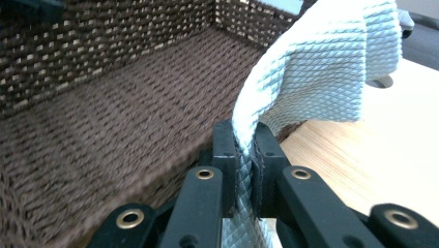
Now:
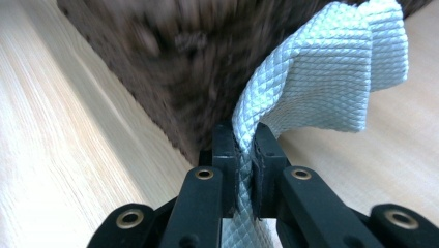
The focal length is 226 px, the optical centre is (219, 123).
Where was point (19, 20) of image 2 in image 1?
out of view
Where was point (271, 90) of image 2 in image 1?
moved
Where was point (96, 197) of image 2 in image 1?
out of view
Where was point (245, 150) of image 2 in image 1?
moved
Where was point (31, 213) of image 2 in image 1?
out of view
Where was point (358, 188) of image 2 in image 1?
out of view
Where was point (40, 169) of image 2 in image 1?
out of view
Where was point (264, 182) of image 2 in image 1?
on the gripper
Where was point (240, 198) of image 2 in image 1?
moved
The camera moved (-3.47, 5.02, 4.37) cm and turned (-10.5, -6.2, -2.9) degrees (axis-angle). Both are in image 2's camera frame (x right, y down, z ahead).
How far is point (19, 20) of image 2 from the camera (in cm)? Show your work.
In image 1: out of view, so can't triangulate
Depth ≈ 25.9 cm
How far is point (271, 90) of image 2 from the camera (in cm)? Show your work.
In image 1: it moved, so can't triangulate
Depth ≈ 8.5 cm
